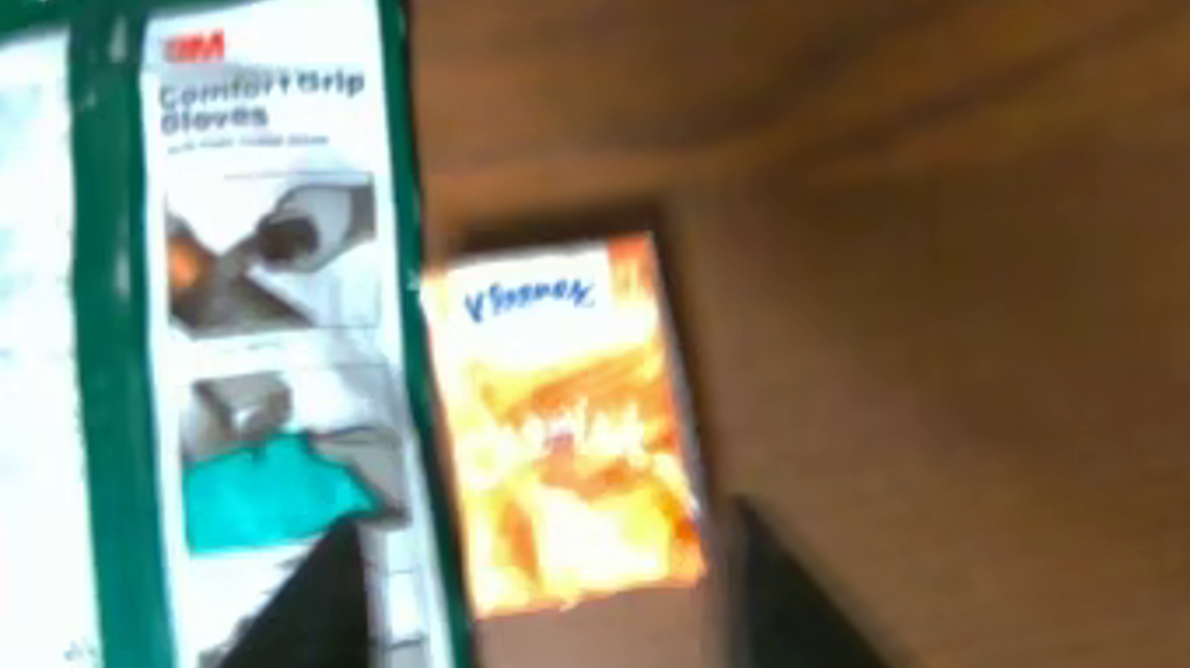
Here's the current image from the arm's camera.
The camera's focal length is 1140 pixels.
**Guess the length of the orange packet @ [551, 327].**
About 73 mm

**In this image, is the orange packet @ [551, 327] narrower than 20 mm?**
No

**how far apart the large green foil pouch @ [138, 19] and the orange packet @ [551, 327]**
About 135 mm

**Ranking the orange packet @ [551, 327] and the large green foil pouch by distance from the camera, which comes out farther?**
The large green foil pouch

